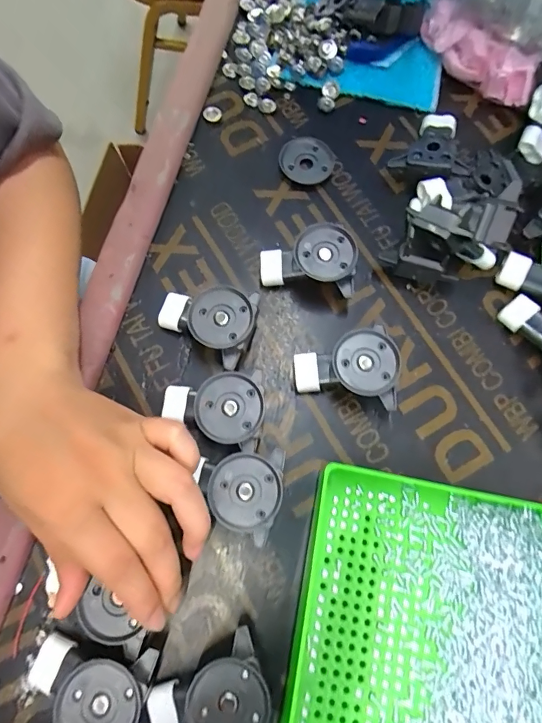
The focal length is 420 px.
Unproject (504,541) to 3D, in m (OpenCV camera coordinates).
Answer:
(0.140, 0.108, 0.253)

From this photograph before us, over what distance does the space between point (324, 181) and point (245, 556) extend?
277 mm

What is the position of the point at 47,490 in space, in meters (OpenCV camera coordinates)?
(-0.104, 0.060, 0.198)

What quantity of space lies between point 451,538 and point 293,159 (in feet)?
0.96

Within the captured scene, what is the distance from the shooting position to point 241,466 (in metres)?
0.25

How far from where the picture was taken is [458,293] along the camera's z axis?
1.038 ft

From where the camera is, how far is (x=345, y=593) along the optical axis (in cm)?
24.7

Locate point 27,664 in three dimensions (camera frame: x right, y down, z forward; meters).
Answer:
(-0.140, 0.175, 0.244)

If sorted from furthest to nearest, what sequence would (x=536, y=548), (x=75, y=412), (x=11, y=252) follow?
(x=11, y=252) → (x=536, y=548) → (x=75, y=412)

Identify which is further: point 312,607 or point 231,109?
point 231,109

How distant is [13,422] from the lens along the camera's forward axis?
0.21m

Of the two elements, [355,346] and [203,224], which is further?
[203,224]

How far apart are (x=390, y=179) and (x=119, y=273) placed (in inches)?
8.75

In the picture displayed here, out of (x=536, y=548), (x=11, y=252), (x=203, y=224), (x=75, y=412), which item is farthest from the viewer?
(x=203, y=224)

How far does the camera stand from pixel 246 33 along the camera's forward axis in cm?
36.4

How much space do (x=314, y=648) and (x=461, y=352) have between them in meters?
0.21

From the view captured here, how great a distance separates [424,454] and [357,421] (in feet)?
0.16

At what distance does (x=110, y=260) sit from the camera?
1.007 ft

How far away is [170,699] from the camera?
233mm

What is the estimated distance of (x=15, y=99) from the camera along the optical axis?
28.8 centimetres

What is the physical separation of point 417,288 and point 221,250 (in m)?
0.15

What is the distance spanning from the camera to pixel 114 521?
0.20m
